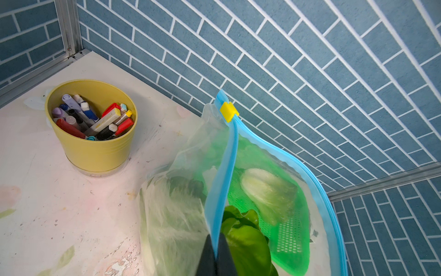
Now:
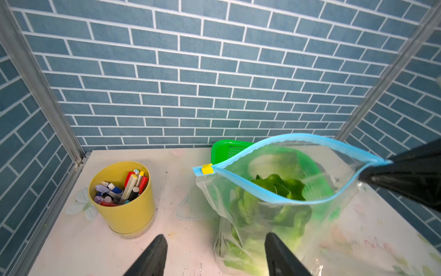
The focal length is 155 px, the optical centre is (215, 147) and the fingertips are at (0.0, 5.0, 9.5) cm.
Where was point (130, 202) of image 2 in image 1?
[96, 142]
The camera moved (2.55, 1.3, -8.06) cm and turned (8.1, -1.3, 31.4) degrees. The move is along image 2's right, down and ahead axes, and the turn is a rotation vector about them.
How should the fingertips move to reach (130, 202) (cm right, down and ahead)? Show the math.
In image 1: (96, 142)
Lens distortion: small, but non-square pixels can throw off triangulation
Estimated depth ≈ 30.0 cm
Right of the camera ≈ -16.5 cm
Down from the camera ≈ 10.0 cm
From the fingertips = (right, down, depth) - fingertips = (-16.5, 10.0, 30.0) - (0.0, 5.0, 9.5) = (-16.5, 5.0, 20.5) cm
Between the fingers? no
